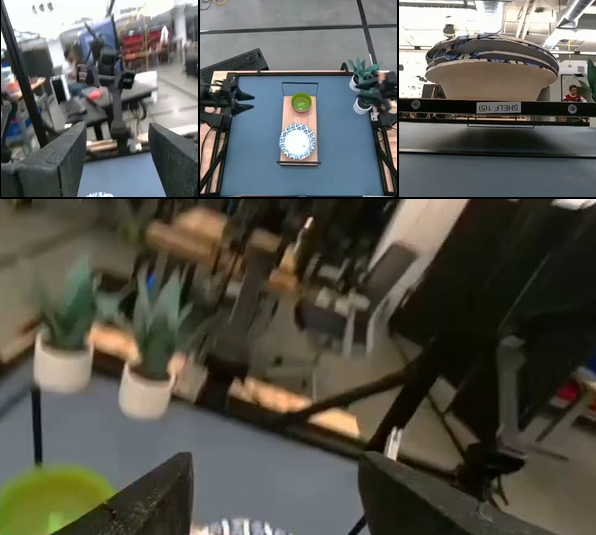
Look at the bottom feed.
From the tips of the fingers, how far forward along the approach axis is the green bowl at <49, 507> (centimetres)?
27.9 cm

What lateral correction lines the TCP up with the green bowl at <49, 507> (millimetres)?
left 223 mm

